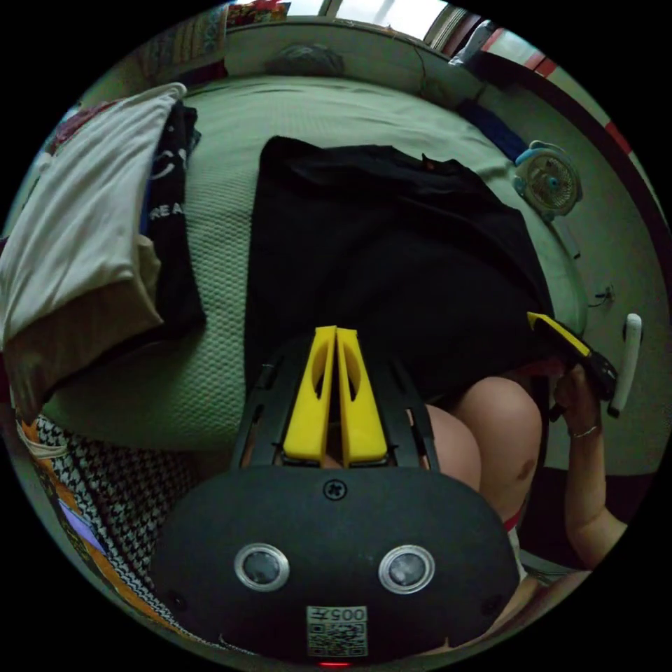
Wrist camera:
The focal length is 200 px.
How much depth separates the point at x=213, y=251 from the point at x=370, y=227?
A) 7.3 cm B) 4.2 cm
B)
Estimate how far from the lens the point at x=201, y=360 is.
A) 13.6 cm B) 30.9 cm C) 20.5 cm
C)
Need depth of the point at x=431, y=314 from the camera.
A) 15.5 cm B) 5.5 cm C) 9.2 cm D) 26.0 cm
D)
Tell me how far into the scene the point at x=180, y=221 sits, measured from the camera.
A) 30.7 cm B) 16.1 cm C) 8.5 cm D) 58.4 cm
B)
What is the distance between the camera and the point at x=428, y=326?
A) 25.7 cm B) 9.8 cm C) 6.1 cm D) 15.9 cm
A)
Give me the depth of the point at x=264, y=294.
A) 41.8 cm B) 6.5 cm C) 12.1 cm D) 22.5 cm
D)
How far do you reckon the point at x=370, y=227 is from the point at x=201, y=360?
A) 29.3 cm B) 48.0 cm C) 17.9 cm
A)
